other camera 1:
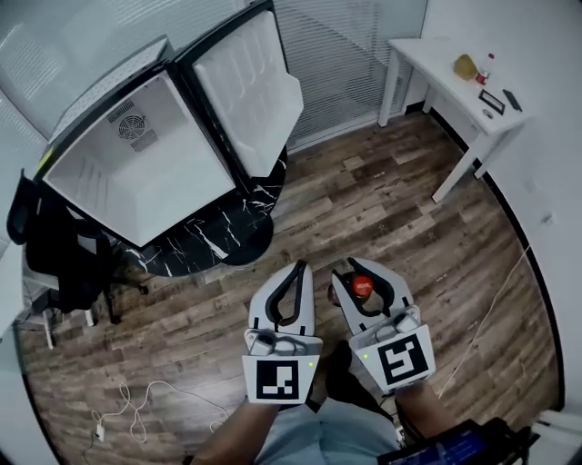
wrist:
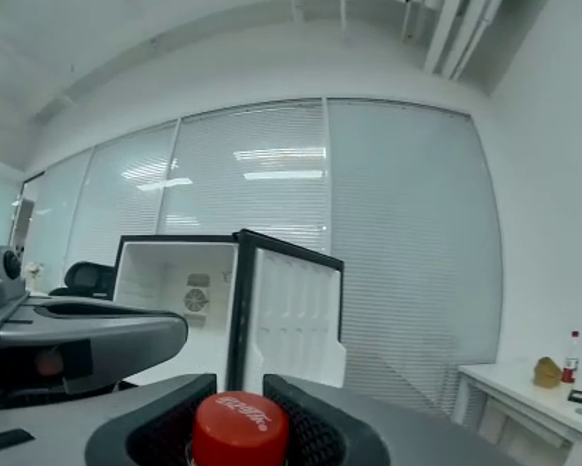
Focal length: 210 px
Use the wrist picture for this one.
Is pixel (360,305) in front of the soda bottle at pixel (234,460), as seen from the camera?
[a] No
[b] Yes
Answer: [a]
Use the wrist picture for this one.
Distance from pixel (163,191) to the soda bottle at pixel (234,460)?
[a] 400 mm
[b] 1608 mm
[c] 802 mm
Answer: [b]
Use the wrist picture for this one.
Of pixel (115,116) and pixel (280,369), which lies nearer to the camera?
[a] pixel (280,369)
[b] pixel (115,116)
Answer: [a]
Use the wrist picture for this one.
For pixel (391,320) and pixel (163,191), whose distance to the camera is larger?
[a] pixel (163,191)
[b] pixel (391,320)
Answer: [a]
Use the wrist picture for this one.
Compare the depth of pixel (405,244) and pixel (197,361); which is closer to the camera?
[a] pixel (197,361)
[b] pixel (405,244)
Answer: [a]
